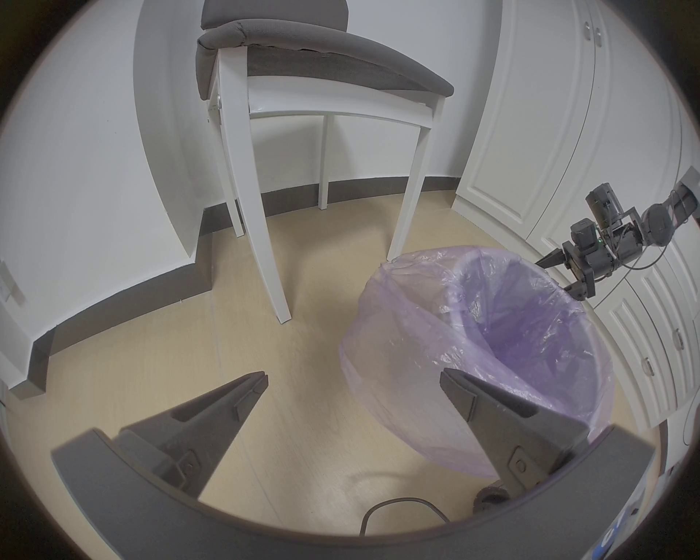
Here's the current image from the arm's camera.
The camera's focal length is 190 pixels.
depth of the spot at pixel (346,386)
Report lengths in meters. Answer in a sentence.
From the lens, the spot at pixel (346,386) is about 0.303 meters away.
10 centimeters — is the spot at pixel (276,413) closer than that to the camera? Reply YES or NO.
NO.
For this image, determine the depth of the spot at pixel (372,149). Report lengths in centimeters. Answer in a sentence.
From where the picture was taken, the spot at pixel (372,149) is about 66.7 centimeters away.
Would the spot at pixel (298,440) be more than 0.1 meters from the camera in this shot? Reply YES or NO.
YES.
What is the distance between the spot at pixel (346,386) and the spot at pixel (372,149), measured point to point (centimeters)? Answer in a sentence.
The real-world distance between the spot at pixel (346,386) and the spot at pixel (372,149) is approximately 80.7 centimeters.
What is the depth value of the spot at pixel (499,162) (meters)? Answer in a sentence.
Measured from the camera, the spot at pixel (499,162) is 0.557 meters away.
